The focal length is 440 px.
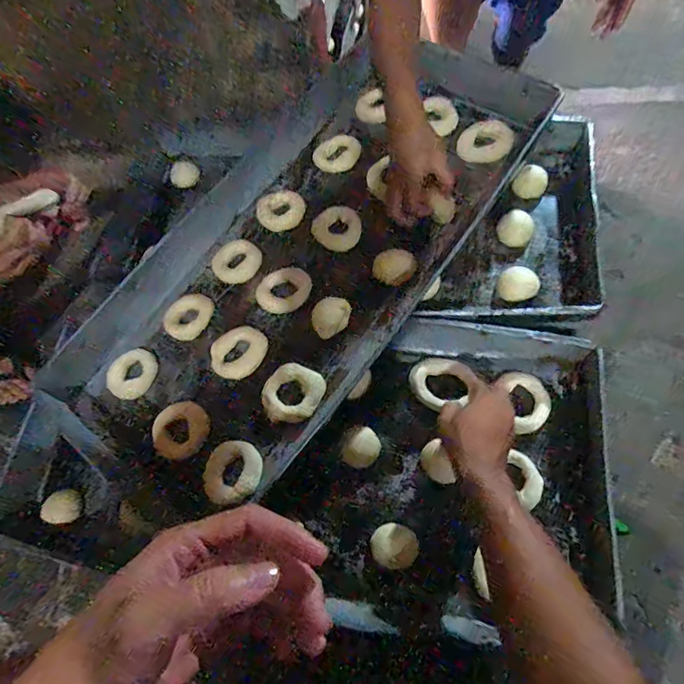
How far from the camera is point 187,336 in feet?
2.223

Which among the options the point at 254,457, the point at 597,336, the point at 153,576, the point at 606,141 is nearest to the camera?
the point at 153,576

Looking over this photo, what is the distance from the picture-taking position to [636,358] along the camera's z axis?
719 mm

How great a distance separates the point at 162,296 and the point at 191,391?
178 millimetres

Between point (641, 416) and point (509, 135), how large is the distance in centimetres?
49.0

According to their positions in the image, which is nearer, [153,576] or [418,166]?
[153,576]

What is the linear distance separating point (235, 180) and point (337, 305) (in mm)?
287

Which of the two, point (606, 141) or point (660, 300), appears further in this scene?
point (606, 141)

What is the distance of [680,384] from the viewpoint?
68.2cm

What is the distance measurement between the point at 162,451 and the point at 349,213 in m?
0.453

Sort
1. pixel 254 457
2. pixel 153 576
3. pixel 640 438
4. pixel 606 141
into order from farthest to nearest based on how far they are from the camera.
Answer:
pixel 606 141 > pixel 640 438 > pixel 254 457 > pixel 153 576

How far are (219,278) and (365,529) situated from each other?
439 millimetres

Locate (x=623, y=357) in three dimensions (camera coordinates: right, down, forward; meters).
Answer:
(0.459, 0.026, 0.725)

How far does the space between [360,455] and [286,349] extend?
184 millimetres

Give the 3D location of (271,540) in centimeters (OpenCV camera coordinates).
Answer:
(-3.8, 10.7, 23.5)

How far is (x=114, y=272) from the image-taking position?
25.11 inches

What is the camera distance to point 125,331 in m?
0.687

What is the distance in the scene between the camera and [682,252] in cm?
77.5

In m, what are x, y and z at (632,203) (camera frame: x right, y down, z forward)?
(0.533, -0.253, 0.822)

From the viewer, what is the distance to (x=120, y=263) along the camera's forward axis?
25.38 inches

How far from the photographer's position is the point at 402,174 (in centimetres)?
68.4

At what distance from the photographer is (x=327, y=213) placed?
0.715m

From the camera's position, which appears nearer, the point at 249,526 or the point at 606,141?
the point at 249,526
